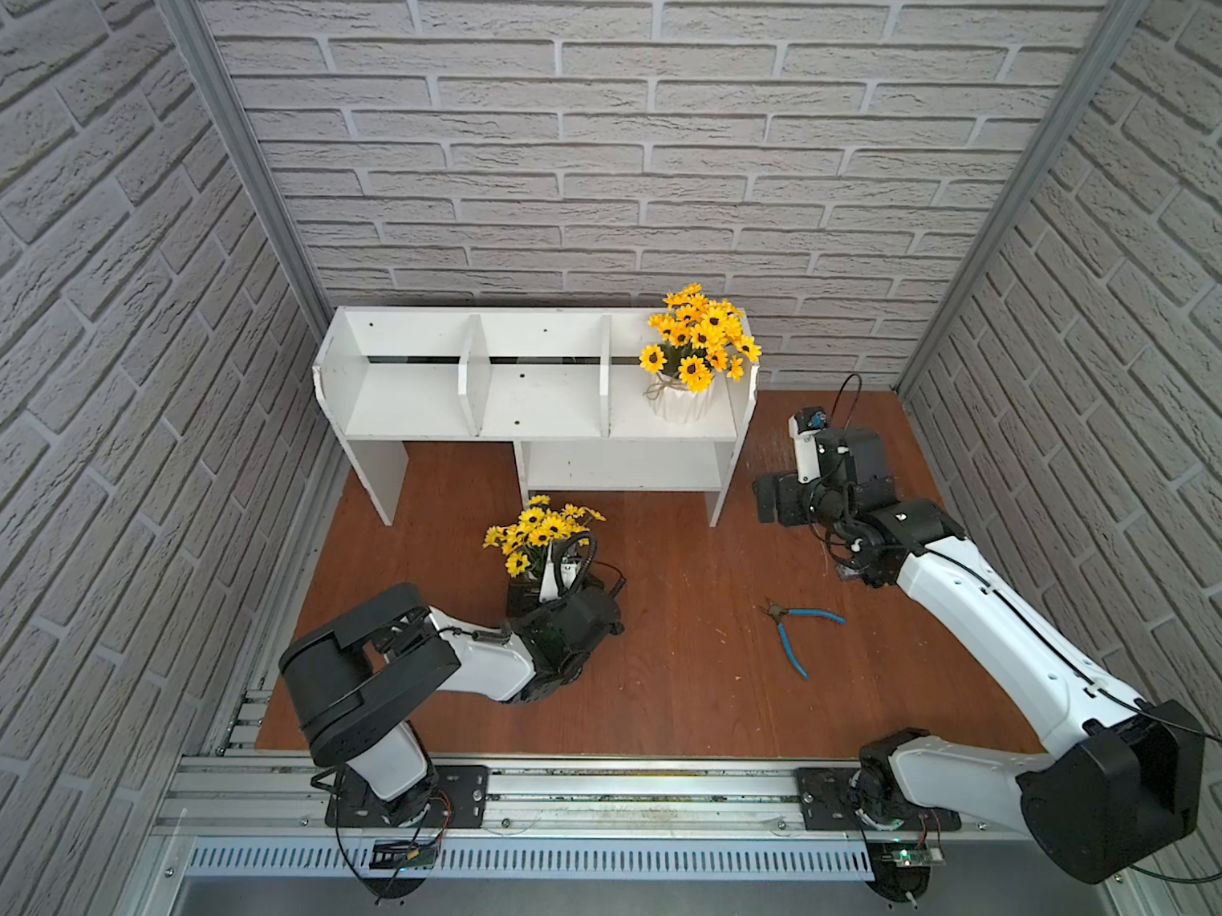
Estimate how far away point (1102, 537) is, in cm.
77.6
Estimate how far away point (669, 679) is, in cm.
85.6
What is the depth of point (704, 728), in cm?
81.8
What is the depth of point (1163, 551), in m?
0.694
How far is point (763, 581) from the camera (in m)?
0.955
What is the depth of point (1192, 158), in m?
0.659
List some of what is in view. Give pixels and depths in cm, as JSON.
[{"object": "blue handled pliers", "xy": [779, 614], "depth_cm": 91.7}]
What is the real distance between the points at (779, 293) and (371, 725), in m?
0.975
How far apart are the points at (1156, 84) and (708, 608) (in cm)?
89.0
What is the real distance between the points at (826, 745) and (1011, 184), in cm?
90.1
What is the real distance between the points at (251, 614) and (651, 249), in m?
0.909
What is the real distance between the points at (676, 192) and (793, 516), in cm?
56.2
